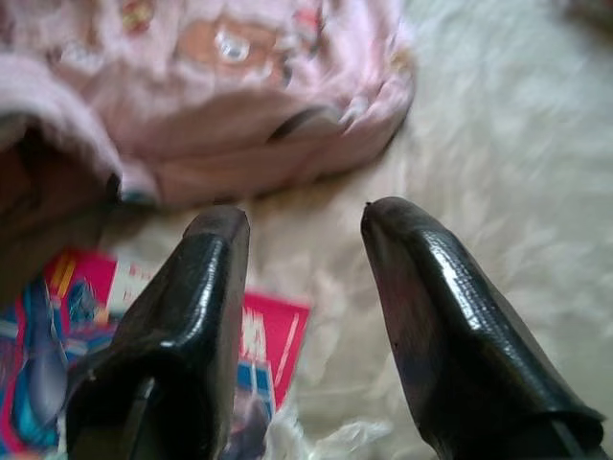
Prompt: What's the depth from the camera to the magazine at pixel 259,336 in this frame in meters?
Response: Depth: 0.267 m.

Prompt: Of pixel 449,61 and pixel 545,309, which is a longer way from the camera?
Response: Pixel 449,61 is farther.

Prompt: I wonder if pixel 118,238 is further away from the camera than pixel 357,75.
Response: No

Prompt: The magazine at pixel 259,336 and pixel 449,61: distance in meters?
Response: That's roughly 0.493 m.

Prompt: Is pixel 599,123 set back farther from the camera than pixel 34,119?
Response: Yes

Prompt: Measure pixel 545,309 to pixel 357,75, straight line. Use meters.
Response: Looks like 0.330 m.

